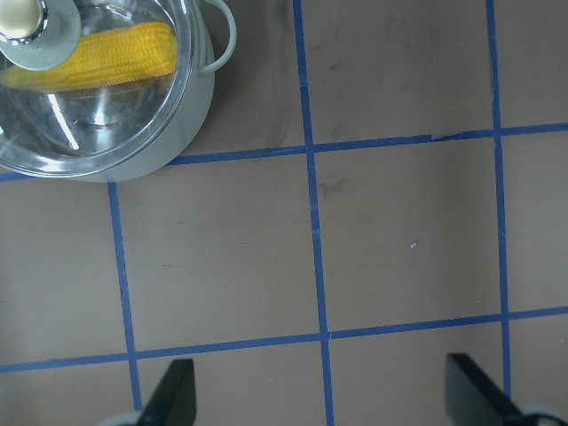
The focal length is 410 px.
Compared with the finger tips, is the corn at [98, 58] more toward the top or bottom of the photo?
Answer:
The corn at [98, 58] is closer to the top edge than the finger tips.
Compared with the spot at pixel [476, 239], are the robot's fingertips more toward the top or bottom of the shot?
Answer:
The robot's fingertips are closer to the bottom edge than the spot at pixel [476, 239].
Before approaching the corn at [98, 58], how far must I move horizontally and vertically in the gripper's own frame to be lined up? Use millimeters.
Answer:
You'd move 195 millimeters to the left and 186 millimeters up.
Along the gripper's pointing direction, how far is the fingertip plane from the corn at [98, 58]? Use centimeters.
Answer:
About 25.5 centimeters, forward only.
